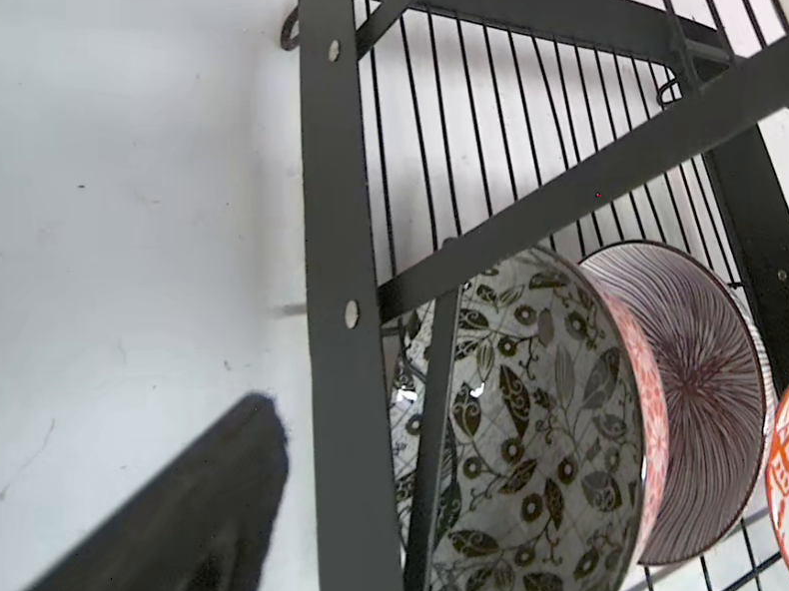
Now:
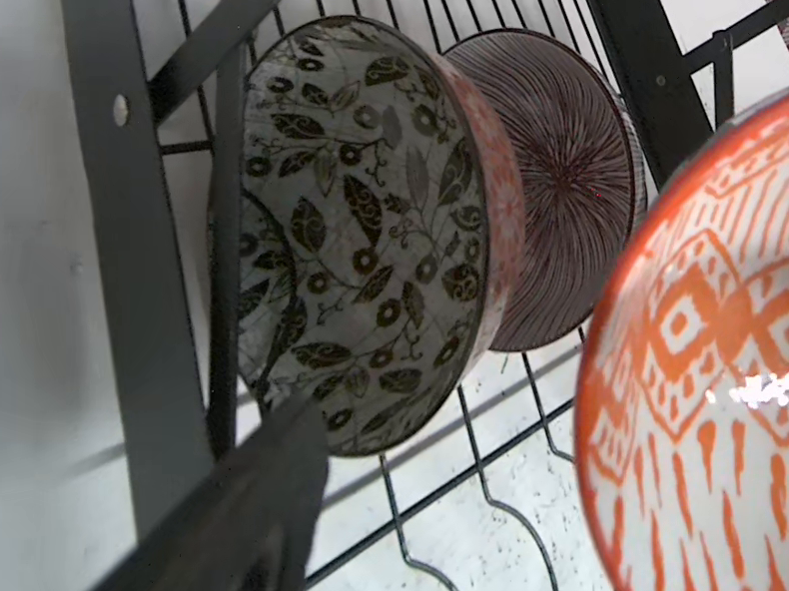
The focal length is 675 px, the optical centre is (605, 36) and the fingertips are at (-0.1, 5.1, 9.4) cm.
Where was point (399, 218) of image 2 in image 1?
[546, 413]
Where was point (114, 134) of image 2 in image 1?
[343, 332]
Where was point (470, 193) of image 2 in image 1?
[614, 402]
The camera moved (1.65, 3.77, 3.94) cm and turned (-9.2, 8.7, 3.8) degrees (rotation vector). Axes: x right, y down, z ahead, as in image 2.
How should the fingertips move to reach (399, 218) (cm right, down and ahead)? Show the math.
Same point in image 1: (546, 413)
Lens distortion: small, but non-square pixels can throw off triangulation
Estimated depth ≈ 24.3 cm
Right of the camera ≈ -7.4 cm
Down from the camera ≈ 6.1 cm
Offset = (right, down, depth) - fingertips = (-7.4, 6.1, 24.3) - (-0.1, 5.1, 9.4) = (-7.3, 1.0, 14.9) cm
Between the fingers? no
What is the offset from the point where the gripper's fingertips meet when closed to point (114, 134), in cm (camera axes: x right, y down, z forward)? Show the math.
Same point in image 1: (343, 332)
Lens distortion: small
Corrected for the turn = (343, 332) rotated by (9.2, -8.7, -3.8) degrees = (254, 246)
Parallax in x = 254 - 114 = 140 px
Pixels from centre = 254 - 605 = -351 px
Depth = (focal length * move right - pixels from centre * move ahead) / parallax = (675 * 1.65 - (-351) * 3.94) / 140 = (1113.75 - (-1382.94)) / 140 = 2496.69 / 140 = 17.8 cm
Right of the camera ≈ -13.0 cm
Down from the camera ≈ 2.4 cm
Offset = (right, down, depth) - fingertips = (-13.0, 2.4, 17.8) - (-0.1, 5.1, 9.4) = (-12.9, -2.7, 8.4) cm
Between the fingers? no
